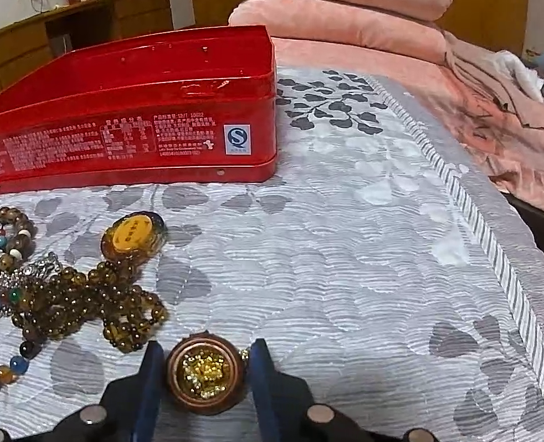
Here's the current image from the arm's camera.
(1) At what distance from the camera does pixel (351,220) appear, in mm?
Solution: That's 185 mm.
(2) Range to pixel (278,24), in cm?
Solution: Its depth is about 84.3 cm.
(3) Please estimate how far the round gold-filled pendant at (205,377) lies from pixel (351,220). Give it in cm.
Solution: The distance is about 11.7 cm.
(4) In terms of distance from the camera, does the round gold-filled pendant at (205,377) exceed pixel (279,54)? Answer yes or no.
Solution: no
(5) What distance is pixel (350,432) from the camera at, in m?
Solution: Around 0.065 m.
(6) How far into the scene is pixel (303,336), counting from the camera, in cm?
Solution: Roughly 12.9 cm from the viewpoint.
